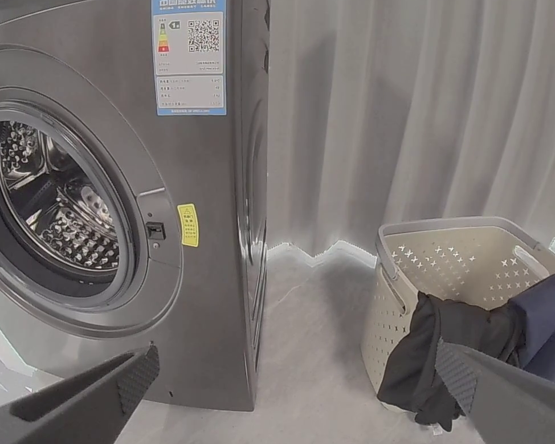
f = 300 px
Query: Please determine whether the washing machine at column 86, row 139 is closer to the camera than the spot at pixel column 82, row 199. Return JSON.
Result: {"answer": true}
Query: is the camera less than 300 millimetres away from the spot at pixel column 268, row 378
Return JSON.
Result: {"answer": false}
Query: Range to the spot at pixel column 311, row 295 in mm? Return JSON.
Result: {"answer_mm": 900}
Query: Of the two, the spot at pixel column 56, row 152 and the spot at pixel column 171, row 263, which is closest to the camera? Return JSON.
Result: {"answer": "spot at pixel column 171, row 263"}
Query: Is the spot at pixel column 322, row 76 out past 290 millimetres from the camera? Return JSON.
Result: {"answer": true}
Query: What's the range from the camera to the spot at pixel column 449, row 284 in mm? Return JSON.
Result: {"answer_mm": 698}
Query: Distance from the spot at pixel column 449, row 284 to the washing machine at column 86, row 139 in mm? Return JSON.
Result: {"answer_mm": 818}
